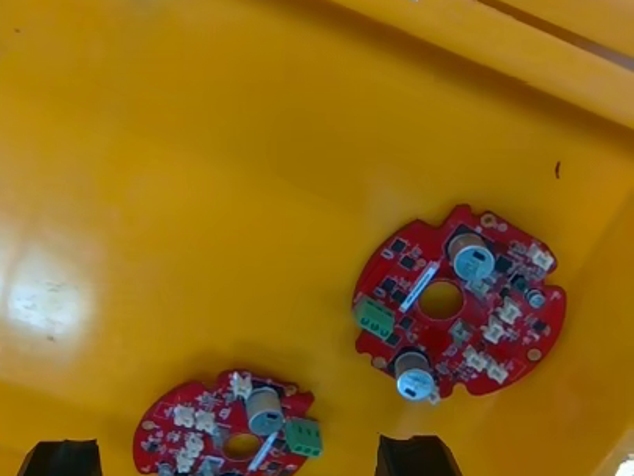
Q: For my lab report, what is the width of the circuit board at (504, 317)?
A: Around 9.2 cm
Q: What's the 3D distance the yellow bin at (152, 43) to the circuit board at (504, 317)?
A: Around 19.0 cm
